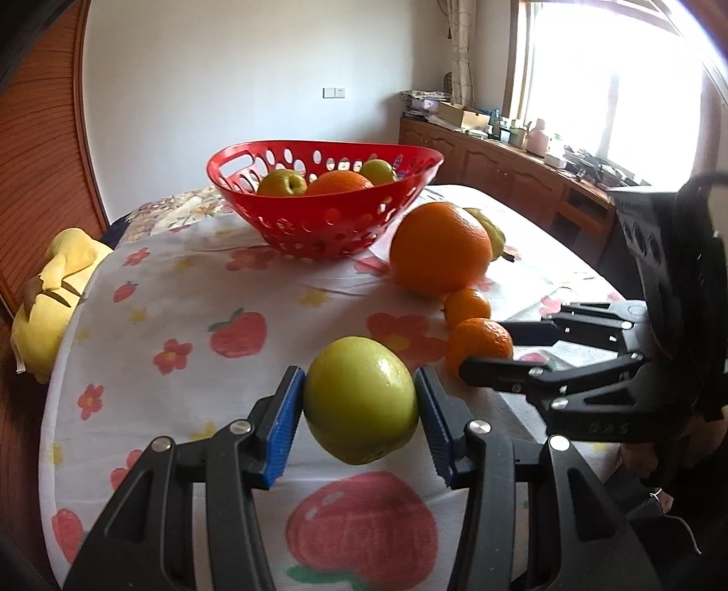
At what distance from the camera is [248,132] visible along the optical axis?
5.264 feet

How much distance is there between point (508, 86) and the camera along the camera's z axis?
1293 millimetres

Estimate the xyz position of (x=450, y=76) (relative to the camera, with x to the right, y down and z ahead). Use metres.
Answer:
(0.740, -1.887, 1.679)

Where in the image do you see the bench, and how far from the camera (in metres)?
(191, 291), 0.234 metres

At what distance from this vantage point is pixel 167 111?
120.2 cm

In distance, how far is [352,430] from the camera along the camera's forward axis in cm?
8.9

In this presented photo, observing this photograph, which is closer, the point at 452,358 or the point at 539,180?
the point at 452,358

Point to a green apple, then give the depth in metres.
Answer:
(360, 400), 0.092 metres

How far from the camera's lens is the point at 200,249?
288 mm

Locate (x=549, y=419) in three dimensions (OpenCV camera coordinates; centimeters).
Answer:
(7.8, 4.9, 9.0)

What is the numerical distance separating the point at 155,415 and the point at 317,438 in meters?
0.132

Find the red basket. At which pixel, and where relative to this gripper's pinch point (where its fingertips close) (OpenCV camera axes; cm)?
(319, 214), offset (-3.1, -9.9, 6.6)

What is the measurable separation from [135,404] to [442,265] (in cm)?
25.1

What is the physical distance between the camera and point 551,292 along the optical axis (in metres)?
0.261

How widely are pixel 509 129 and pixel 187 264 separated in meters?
1.972

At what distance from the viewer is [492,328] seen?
0.160 meters

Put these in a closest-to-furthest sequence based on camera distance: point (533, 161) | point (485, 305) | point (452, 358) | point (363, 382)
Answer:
point (363, 382)
point (452, 358)
point (485, 305)
point (533, 161)

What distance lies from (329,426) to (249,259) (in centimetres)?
23.0

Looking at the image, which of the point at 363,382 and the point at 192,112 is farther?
the point at 192,112

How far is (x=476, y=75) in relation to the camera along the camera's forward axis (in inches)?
57.69
